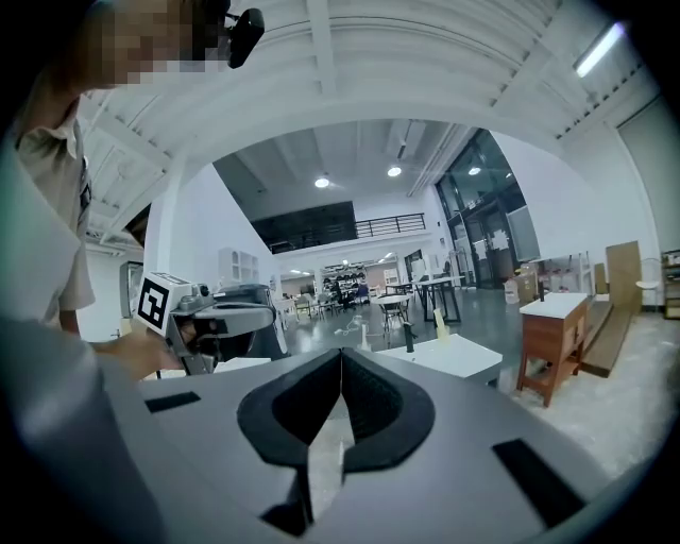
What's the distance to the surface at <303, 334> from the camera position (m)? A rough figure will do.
3.4 m
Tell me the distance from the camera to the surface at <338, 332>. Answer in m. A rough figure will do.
3.2 m
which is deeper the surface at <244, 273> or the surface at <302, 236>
the surface at <302, 236>
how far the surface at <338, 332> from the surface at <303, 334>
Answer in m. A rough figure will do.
0.8 m
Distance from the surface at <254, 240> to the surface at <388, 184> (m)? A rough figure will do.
6.6 m
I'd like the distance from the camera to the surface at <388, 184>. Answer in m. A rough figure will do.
7.2 m
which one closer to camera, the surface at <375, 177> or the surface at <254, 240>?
the surface at <254, 240>
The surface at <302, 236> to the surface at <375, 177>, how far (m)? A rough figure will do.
4.7 m
